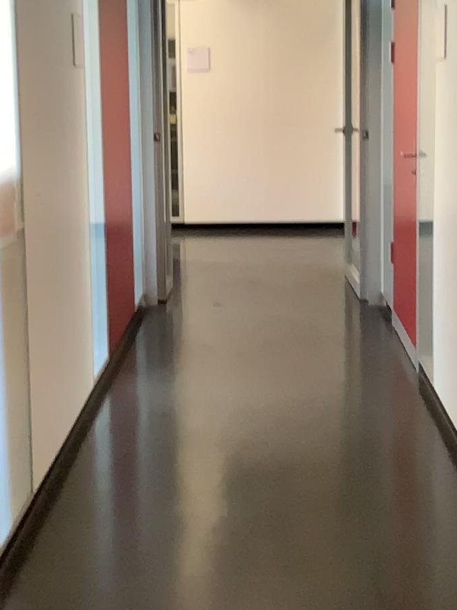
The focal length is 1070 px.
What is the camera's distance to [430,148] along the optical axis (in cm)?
457

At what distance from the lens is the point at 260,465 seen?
4079 millimetres

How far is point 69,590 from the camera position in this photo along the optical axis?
3102 mm

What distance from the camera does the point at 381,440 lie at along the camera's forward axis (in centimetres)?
429

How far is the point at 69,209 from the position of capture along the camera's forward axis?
4.34 m

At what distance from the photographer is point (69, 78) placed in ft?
14.1

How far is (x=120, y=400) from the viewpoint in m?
4.90

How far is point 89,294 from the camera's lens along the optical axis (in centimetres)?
480
